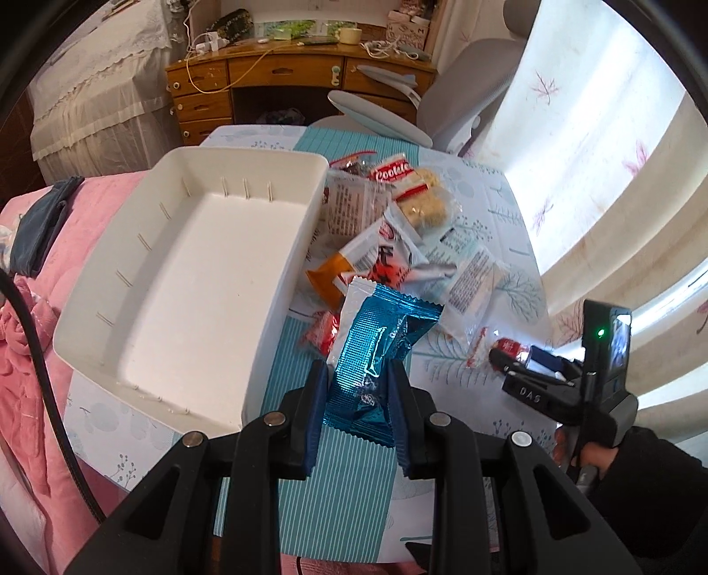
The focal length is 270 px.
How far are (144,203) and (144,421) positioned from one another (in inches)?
10.90

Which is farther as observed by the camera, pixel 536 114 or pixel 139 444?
pixel 536 114

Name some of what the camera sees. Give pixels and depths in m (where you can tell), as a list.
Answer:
- white tray [274, 305]: 0.206 m
- pink bed cover [26, 336]
- blue foil snack packet [380, 354]: 0.119 m

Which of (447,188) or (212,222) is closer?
(212,222)

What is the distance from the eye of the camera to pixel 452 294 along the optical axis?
0.28 meters

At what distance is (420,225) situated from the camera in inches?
13.36

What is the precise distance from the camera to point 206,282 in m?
0.30

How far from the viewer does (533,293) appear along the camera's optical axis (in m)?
0.36

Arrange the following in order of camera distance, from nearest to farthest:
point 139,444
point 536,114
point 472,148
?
1. point 139,444
2. point 536,114
3. point 472,148

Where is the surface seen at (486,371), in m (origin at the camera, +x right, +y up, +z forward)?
(0.161, -0.086, 0.295)

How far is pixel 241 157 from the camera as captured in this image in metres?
0.31

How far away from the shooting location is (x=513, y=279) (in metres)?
0.37

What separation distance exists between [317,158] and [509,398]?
37.8 centimetres

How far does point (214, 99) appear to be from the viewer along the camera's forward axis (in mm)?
875

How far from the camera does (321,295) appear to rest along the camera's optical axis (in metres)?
0.29

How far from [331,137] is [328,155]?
0.226ft

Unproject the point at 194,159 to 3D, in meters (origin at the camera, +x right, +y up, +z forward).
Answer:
(-0.232, 0.207, 0.311)

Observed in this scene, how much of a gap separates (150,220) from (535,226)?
63.3 cm
